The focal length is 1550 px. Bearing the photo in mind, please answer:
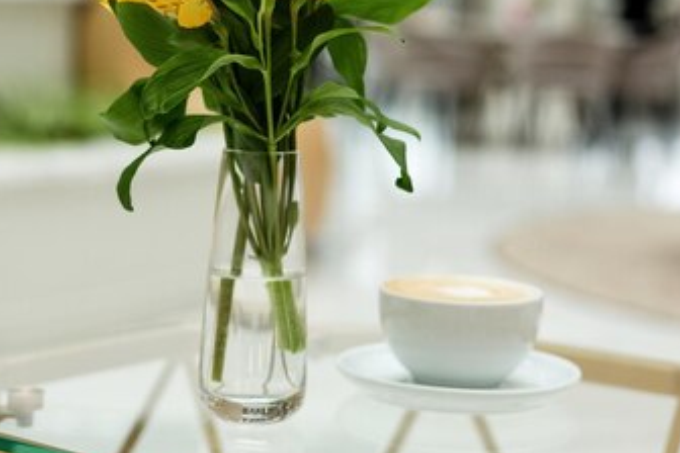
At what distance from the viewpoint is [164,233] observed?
17.2 feet

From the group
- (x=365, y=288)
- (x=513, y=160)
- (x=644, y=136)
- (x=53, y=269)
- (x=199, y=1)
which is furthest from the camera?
(x=644, y=136)

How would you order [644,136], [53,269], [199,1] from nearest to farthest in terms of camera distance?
1. [199,1]
2. [53,269]
3. [644,136]

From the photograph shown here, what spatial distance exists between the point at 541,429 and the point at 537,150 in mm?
10576

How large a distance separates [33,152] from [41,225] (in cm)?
26

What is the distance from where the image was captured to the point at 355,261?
6.37 metres

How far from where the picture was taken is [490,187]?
933 cm

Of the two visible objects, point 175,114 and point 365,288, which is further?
point 365,288

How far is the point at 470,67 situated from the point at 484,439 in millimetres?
10536

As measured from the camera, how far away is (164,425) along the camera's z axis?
1763 mm

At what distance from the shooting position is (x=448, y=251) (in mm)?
6729

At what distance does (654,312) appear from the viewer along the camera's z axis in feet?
17.9

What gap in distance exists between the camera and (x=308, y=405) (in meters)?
1.79

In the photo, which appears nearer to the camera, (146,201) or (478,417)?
(478,417)

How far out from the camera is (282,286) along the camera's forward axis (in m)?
1.66

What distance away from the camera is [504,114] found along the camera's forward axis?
13.7 m

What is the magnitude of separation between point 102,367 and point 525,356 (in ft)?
1.77

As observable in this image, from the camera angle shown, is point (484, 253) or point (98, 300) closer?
point (98, 300)

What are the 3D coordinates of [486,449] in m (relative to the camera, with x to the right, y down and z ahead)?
(0.16, 0.24, 1.69)

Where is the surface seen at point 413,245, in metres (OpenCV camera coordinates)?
(0.33, 0.08, 6.89)

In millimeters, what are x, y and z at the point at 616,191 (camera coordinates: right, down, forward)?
(1672, -216, 9471)

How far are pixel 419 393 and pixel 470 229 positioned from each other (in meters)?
5.66

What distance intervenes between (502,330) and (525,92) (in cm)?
1236
